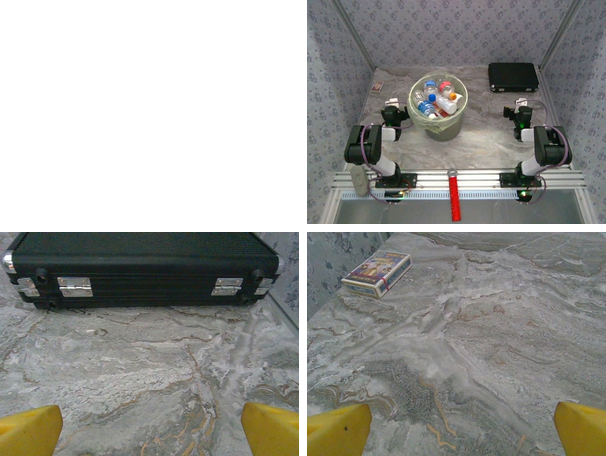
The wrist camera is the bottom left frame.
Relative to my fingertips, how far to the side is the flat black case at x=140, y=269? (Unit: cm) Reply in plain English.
The sideways correction needed to align the end effector with the flat black case at x=140, y=269 is 1.1 centimeters left.
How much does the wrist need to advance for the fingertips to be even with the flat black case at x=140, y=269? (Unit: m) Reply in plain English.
The axial distance from the jaws to the flat black case at x=140, y=269 is 0.132 meters.
